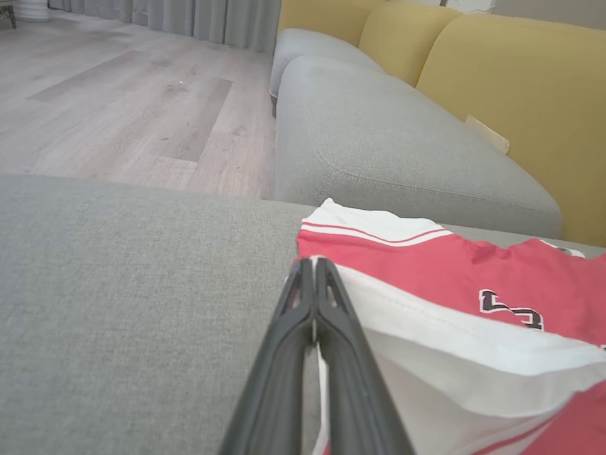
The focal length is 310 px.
Q1. Between the spot at pixel (229, 360) and the spot at pixel (339, 109), what's closest to the camera?
A1. the spot at pixel (229, 360)

Q2. What is the range offset of the spot at pixel (26, 57) behind the spot at pixel (50, 267)?
A2. 1423 millimeters

Q3. Which is closest to the camera between the spot at pixel (531, 163) and the spot at pixel (184, 324)?
A3. the spot at pixel (184, 324)

Q4. how far apart the spot at pixel (328, 42) and the spot at pixel (229, 360)
A4. 2104 millimeters

Q5. Where along the depth axis is the spot at pixel (328, 42), counting from the camera?
A5. 1887 millimeters

